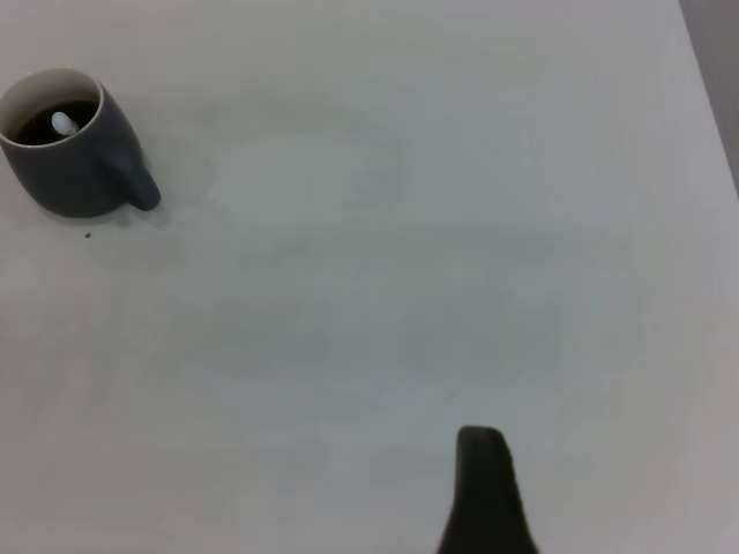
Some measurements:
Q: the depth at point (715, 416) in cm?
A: 48.8 cm
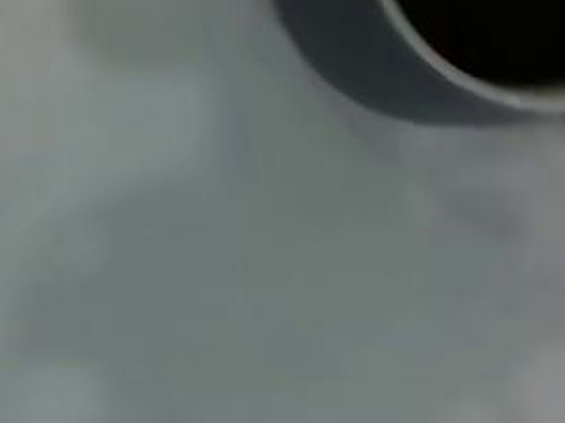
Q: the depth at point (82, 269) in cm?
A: 31.6 cm
